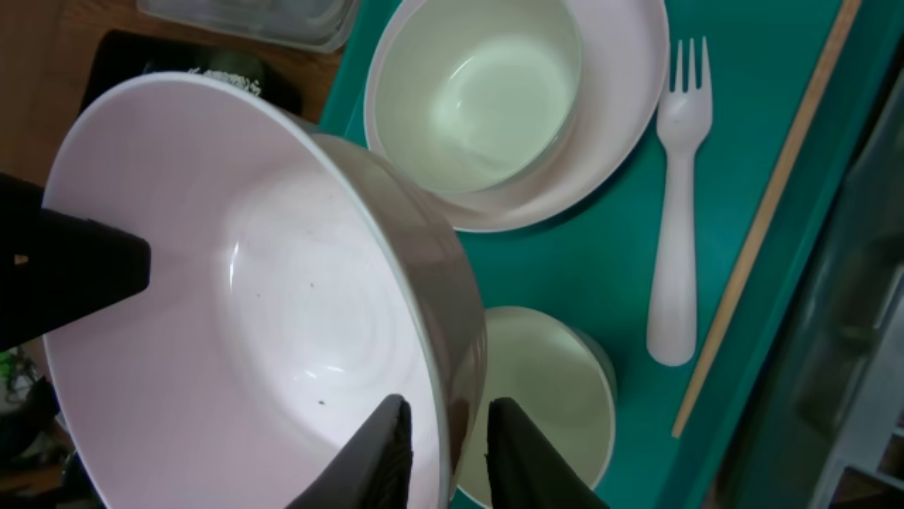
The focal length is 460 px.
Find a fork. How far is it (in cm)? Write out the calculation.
Pixel: (685, 106)
Edges: (672, 365), (685, 93)
Apparent size = √((685 − 672)² + (365 − 93)²) = 272 px
True size ≈ 13.4 cm
Depth = focal length × true size / apparent size = 460 × 13.4 / 272 = 22.7 cm
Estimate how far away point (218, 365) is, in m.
0.142
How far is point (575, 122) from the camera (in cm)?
24.4
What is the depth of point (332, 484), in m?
0.059
